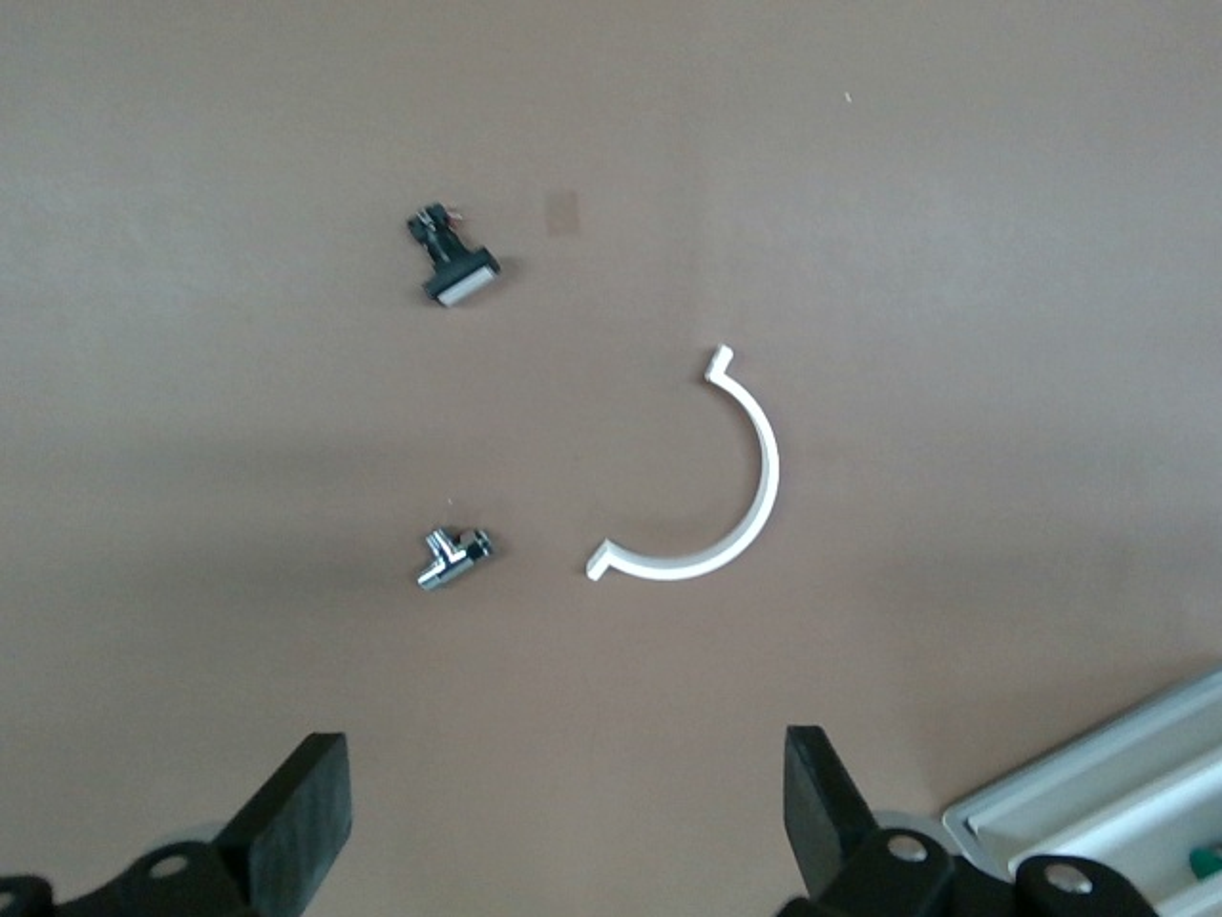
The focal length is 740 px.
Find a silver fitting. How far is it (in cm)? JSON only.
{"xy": [455, 558], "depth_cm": 53.5}
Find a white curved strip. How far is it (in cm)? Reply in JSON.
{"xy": [694, 564], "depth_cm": 54.8}
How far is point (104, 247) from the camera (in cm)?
50.6
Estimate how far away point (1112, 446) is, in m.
0.556
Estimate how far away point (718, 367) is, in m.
0.523
